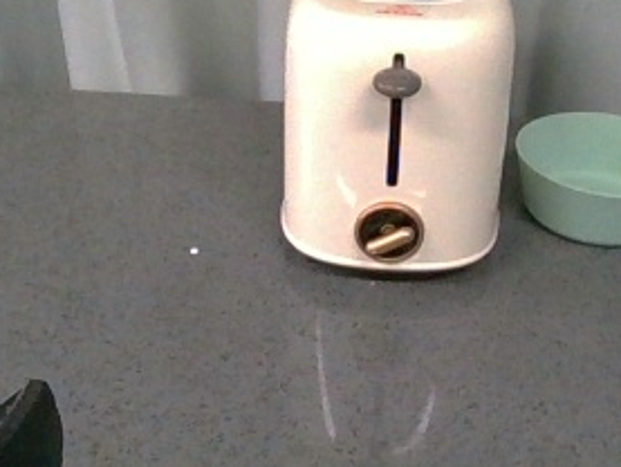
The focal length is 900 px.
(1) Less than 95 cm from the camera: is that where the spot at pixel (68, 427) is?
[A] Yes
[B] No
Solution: [A] Yes
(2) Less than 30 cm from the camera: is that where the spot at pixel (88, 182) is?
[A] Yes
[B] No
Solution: [B] No
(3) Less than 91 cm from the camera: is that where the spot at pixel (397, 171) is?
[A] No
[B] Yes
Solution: [B] Yes
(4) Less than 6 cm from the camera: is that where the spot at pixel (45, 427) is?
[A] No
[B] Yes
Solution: [A] No
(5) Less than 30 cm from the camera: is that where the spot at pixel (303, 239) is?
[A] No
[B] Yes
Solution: [A] No
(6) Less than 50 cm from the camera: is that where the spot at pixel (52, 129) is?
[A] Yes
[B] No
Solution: [B] No
